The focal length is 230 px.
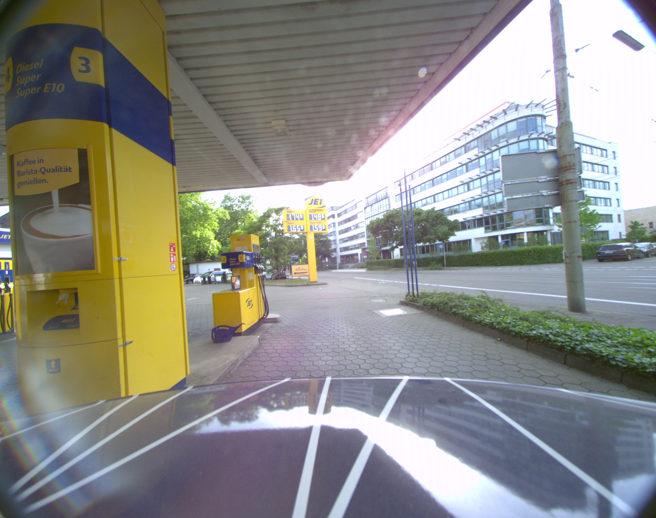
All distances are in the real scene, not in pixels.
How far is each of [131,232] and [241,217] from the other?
6044 centimetres

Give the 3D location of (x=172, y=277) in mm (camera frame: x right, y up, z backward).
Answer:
(-1827, -190, -2685)

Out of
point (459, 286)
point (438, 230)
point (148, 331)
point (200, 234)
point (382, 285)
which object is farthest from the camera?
point (200, 234)

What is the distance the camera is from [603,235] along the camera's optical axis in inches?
1667

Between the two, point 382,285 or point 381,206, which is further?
point 381,206

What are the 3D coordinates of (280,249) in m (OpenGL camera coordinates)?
(-5.22, 1.31, -24.44)

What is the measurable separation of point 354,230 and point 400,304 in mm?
65654

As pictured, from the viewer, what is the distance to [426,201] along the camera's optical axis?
45356 mm

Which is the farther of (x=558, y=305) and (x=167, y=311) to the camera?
(x=558, y=305)

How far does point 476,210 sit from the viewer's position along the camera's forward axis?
3647cm

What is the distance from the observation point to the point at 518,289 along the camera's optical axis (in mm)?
11071

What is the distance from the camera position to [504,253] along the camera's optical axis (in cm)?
2560

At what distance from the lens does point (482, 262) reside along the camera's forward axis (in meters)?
27.9

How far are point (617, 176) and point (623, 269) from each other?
5043cm

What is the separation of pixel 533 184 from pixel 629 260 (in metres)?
26.5

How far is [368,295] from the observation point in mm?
12426

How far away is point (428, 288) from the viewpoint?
46.6ft

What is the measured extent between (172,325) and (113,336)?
2.28ft

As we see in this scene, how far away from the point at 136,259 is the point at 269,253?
21934 mm

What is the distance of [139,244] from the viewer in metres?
2.25

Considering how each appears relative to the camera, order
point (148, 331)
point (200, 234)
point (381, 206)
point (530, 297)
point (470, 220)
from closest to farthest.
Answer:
point (148, 331), point (530, 297), point (200, 234), point (470, 220), point (381, 206)

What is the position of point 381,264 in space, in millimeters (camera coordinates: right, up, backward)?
(10667, -626, -47198)

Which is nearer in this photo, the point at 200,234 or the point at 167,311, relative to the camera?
the point at 167,311
